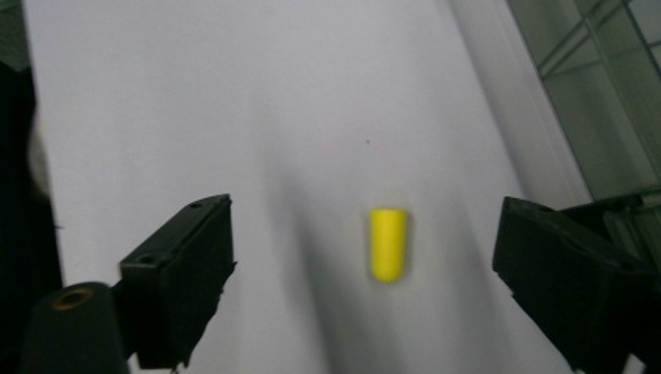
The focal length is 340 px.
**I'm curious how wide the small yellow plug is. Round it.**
Approximately 1 cm

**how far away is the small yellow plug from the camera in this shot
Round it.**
Approximately 11 cm

